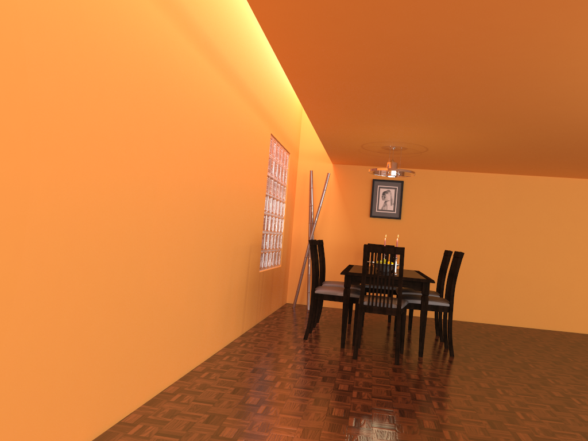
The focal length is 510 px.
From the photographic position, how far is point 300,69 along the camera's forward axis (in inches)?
108

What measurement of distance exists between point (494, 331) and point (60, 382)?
15.3 feet

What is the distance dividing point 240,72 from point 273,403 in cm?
215

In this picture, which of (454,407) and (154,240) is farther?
(454,407)

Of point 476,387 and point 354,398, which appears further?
point 476,387

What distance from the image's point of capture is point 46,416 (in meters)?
1.61

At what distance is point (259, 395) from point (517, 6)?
2066mm

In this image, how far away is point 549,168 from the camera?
5.20 m

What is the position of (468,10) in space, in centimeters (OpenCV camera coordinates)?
(65, -79, 190)

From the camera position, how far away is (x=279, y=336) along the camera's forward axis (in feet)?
13.5

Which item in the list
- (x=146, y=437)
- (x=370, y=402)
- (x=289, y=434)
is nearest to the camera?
(x=146, y=437)

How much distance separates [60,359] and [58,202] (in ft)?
1.69

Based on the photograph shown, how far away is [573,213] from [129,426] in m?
5.33

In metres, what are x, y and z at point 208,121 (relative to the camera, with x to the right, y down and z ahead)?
(-0.48, -0.56, 2.90)

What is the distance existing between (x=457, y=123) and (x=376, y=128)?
25.2 inches

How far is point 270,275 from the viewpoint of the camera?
16.4ft

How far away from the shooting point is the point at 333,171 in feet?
20.1

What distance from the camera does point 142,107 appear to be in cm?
209

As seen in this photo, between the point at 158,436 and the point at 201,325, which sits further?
the point at 201,325

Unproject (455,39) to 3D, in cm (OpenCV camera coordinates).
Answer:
(69, -78, 218)

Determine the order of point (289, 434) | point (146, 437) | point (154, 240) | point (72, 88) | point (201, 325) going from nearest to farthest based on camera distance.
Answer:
point (72, 88) → point (146, 437) → point (289, 434) → point (154, 240) → point (201, 325)

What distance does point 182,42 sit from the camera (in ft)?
8.02

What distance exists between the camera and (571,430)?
244 centimetres
